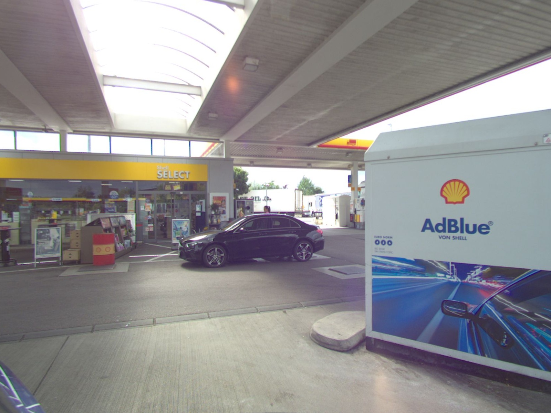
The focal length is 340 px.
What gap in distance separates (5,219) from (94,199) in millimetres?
8266

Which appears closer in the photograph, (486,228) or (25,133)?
(486,228)

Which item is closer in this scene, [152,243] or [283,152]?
[152,243]

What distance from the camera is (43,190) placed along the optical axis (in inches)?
780

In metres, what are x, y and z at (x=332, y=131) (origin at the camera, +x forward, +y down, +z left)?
(16.23, -3.42, -2.68)

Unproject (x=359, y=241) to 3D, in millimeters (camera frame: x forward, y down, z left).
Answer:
(16919, 1683, -4162)

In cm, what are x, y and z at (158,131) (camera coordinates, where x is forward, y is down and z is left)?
(1561, -330, 531)

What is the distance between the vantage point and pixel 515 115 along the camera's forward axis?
291 centimetres

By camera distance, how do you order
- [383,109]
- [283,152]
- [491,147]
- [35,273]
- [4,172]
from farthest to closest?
[283,152] → [4,172] → [35,273] → [383,109] → [491,147]

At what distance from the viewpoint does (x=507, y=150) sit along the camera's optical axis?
9.55 feet

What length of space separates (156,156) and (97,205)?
9.05 m

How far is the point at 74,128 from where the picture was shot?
14789 millimetres

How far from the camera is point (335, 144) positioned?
65.6ft

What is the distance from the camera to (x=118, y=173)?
15.5m

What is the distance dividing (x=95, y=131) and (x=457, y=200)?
15988 millimetres

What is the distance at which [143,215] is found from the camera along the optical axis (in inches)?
644

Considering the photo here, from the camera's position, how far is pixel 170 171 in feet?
53.4

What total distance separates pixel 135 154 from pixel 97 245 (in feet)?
23.1

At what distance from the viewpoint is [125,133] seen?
51.7 ft

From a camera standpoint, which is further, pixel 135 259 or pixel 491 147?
pixel 135 259

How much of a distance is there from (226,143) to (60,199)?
14.3m

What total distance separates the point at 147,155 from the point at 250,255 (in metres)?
8.77

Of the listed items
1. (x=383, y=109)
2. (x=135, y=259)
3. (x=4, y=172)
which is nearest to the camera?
(x=383, y=109)
